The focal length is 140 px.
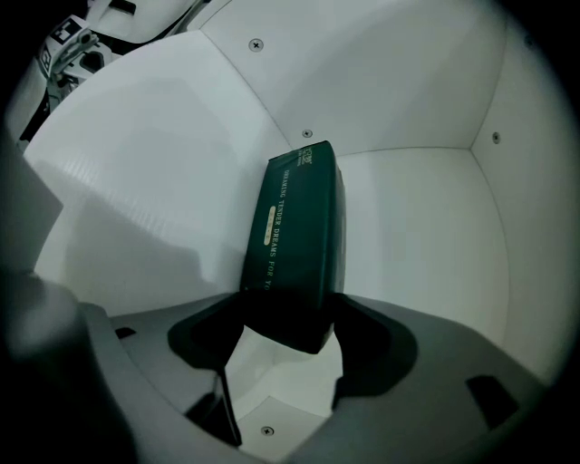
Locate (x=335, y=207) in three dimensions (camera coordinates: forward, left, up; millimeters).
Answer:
(102, -35, 17)

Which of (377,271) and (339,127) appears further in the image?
(339,127)

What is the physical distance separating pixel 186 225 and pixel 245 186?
2.57 inches

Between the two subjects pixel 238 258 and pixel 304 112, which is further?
pixel 304 112

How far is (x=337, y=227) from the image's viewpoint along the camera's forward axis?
10.2 cm

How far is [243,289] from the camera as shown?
11.0cm

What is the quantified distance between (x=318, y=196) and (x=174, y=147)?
11.1 cm

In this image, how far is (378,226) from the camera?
139 mm

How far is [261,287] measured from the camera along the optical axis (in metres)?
0.104

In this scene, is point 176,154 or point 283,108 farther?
point 283,108

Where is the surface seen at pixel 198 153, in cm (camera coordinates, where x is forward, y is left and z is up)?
(8.4, 6.9, 5.8)

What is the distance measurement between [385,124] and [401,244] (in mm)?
153

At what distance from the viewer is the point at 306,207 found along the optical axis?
10.5 centimetres

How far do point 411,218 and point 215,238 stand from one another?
19.5 centimetres

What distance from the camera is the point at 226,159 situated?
0.106 metres

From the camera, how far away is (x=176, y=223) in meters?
0.074

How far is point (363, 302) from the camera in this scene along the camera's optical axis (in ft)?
0.239
